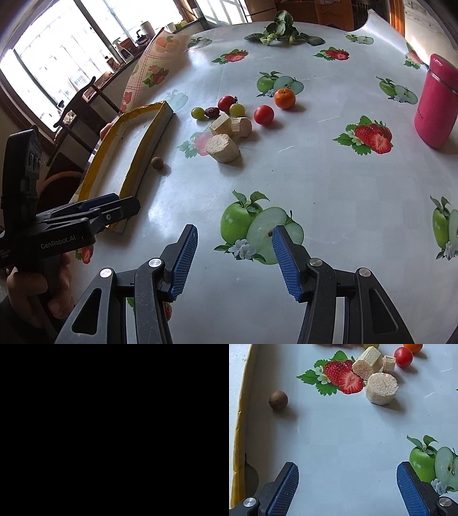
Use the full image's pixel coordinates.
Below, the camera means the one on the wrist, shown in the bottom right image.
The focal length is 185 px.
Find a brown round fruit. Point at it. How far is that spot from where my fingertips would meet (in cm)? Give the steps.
Where the fingertips would meet: pixel (347, 465), depth ≈ 13.1 cm
Brown round fruit: pixel (277, 400), depth ≈ 18.1 cm
Forward = object depth - fingertip depth = 18.1 - 13.1 = 5.0 cm
Right of the fingertips ≈ -7.2 cm
Down from the fingertips ≈ -5.2 cm
Distance = sqrt(forward^2 + right^2 + down^2) = sqrt(5.0^2 + (-7.2)^2 + (-5.2)^2) = 10.2 cm
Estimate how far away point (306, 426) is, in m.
0.197
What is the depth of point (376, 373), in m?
0.216
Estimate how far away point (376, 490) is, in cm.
17.8
